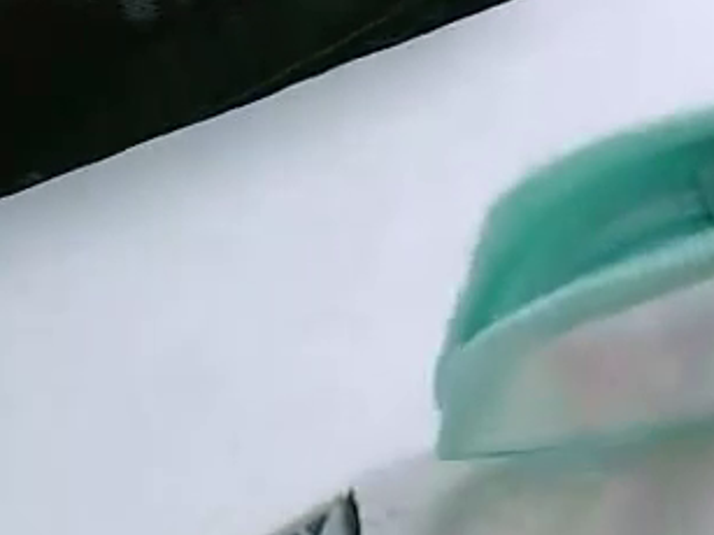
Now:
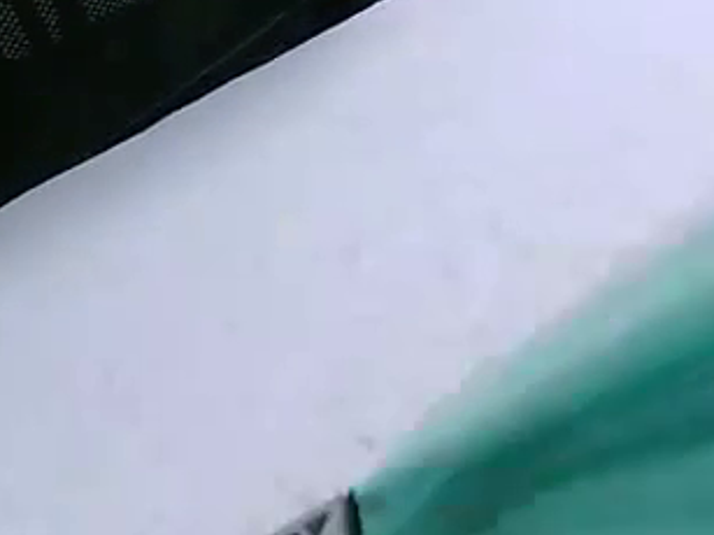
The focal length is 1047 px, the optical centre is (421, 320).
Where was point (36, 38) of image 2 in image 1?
[160, 1]
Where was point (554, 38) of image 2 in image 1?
[689, 59]
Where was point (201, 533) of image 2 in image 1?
[261, 526]
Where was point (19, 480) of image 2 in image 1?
[86, 443]
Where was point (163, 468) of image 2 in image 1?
[231, 453]
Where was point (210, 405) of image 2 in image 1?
[286, 394]
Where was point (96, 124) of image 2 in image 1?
[207, 94]
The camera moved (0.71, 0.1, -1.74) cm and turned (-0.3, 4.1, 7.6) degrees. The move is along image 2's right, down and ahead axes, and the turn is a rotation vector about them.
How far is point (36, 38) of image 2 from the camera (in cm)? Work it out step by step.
Match in image 1: (160, 1)
Lens distortion: small
Without the rotation = (160, 1) rotated by (0.3, -4.1, -7.6) degrees = (37, 31)
Parallax in y = 31 − 38 = -7 px, too small to triangulate
Depth ≈ 59.4 cm
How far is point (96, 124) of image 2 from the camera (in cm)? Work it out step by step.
Match in image 1: (207, 94)
Lens distortion: small
Without the rotation = (207, 94) rotated by (0.3, -4.1, -7.6) degrees = (98, 120)
Parallax in y = 120 − 124 = -4 px, too small to triangulate
Depth ≈ 64.7 cm
